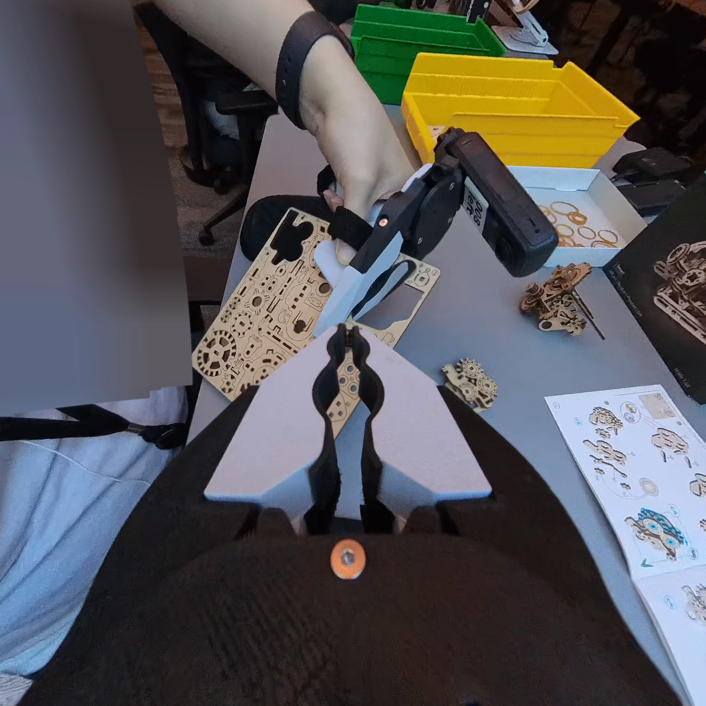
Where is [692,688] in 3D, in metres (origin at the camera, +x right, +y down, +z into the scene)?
(0.231, 0.229, 0.202)

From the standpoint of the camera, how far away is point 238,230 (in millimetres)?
1453

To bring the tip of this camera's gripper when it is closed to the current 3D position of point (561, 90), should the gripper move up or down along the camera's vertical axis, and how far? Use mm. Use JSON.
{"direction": "up", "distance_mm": 458}

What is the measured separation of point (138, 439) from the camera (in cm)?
27.8

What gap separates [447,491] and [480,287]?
360mm

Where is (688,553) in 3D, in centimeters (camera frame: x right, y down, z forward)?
(27.2, 16.3, 24.1)

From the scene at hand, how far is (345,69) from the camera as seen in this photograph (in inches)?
8.02

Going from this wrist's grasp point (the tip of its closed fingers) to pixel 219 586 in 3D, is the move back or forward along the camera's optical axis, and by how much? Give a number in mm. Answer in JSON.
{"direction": "back", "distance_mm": 106}

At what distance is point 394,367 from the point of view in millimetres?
103

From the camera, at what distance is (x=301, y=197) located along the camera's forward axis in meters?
0.41

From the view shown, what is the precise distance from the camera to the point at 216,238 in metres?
1.42

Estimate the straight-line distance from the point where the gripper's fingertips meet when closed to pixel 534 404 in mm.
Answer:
247

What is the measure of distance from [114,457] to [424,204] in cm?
32.8

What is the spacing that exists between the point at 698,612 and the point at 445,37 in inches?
40.82

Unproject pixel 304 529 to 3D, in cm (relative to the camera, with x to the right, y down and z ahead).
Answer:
(-3.5, 12.9, 21.7)

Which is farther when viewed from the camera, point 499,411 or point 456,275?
point 456,275

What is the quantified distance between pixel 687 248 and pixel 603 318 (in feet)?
0.32

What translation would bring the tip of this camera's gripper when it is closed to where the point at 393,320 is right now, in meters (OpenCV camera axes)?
(0.049, -0.024, 0.186)

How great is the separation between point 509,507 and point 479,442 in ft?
0.06

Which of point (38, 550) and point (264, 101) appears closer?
point (38, 550)

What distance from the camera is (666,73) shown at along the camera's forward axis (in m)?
1.73

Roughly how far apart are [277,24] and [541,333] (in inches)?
14.46

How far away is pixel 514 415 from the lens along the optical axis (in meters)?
0.29

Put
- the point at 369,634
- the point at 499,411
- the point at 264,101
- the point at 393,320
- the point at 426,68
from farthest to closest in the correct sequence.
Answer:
the point at 264,101 > the point at 426,68 > the point at 393,320 > the point at 499,411 > the point at 369,634

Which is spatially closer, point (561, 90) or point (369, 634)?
point (369, 634)

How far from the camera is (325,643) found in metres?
0.04

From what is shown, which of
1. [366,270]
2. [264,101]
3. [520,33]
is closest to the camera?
[366,270]
